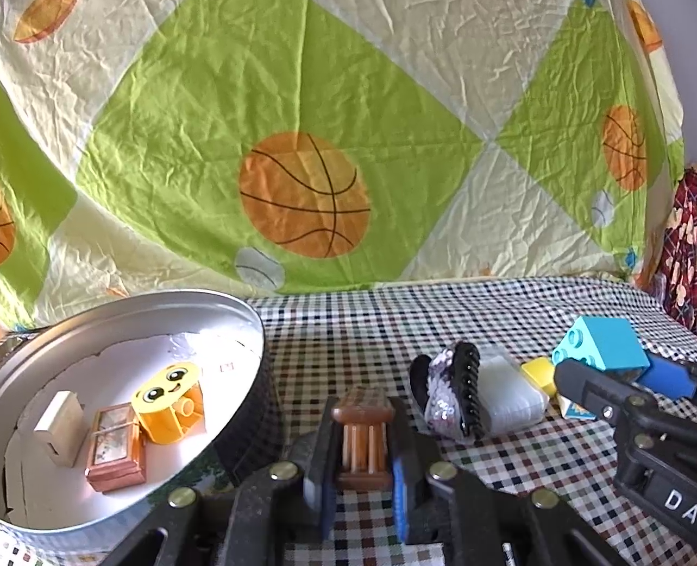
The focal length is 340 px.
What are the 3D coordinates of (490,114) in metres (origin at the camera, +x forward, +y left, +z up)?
(0.375, -0.185, 0.233)

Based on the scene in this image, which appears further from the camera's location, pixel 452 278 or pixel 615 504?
pixel 452 278

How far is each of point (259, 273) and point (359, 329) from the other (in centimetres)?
16.2

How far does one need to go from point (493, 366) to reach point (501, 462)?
0.283 ft

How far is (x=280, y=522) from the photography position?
57mm

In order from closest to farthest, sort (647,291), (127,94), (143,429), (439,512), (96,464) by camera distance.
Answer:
(439,512) → (96,464) → (143,429) → (127,94) → (647,291)

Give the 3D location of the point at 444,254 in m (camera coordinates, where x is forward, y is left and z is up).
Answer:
(0.457, -0.135, 0.042)

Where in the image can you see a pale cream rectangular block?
(60, 427)

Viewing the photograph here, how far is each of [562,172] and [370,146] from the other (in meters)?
0.304

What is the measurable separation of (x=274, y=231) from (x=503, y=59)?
1.284ft

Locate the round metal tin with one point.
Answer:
[119, 506]

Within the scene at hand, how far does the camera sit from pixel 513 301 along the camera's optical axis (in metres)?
0.412

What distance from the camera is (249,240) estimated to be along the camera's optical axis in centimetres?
40.0

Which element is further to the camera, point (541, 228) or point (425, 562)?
point (541, 228)

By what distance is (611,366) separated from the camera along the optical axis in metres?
0.109

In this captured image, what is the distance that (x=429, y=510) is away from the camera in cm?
6.3

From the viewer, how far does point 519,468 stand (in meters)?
0.170

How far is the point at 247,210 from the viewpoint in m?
0.376

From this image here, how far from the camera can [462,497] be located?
2.39 inches
